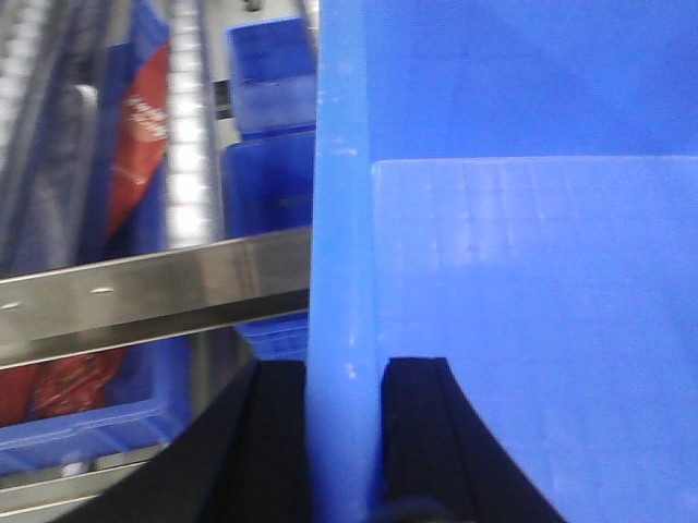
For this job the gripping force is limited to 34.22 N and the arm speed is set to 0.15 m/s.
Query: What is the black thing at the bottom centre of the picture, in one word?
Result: Gripper
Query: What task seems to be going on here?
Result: Handling a tub at a rack
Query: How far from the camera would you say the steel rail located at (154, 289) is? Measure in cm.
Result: ~38.8 centimetres
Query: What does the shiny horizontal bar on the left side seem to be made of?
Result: Metal
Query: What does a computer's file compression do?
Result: It makes files take up less storage space by encoding their data more efficiently.
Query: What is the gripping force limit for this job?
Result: The gripping force limit is 34.22 N.
